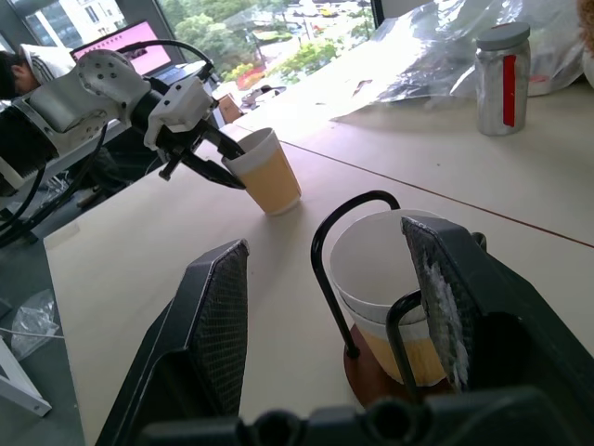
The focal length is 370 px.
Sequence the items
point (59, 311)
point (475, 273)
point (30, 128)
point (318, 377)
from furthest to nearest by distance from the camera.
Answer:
point (59, 311) → point (30, 128) → point (318, 377) → point (475, 273)

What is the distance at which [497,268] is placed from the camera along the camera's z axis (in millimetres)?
67

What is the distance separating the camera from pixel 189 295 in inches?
2.82

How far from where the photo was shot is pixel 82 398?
0.330 m

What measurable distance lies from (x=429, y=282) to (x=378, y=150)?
0.420 m

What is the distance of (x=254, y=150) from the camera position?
404 millimetres

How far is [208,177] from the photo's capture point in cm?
41.5

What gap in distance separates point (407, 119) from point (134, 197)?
475mm

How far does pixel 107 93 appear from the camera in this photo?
0.342 metres

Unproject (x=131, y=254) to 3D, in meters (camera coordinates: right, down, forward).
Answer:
(-0.219, 0.043, 0.497)

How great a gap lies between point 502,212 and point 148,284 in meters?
0.385

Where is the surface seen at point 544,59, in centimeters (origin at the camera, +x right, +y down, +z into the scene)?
(31.5, -20.3, 45.2)

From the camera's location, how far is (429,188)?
15.41 inches

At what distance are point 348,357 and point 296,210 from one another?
0.708 feet

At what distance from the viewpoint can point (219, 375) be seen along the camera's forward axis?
0.070 metres

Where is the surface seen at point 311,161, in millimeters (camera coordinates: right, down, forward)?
(27, -88, 529)

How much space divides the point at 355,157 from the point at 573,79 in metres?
0.279

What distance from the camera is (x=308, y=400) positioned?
24.5 centimetres

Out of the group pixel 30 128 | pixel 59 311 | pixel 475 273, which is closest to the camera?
pixel 475 273

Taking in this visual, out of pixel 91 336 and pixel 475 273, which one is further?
pixel 91 336

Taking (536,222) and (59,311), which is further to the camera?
(59,311)

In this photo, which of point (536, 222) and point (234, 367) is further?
point (536, 222)

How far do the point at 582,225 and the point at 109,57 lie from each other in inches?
17.42
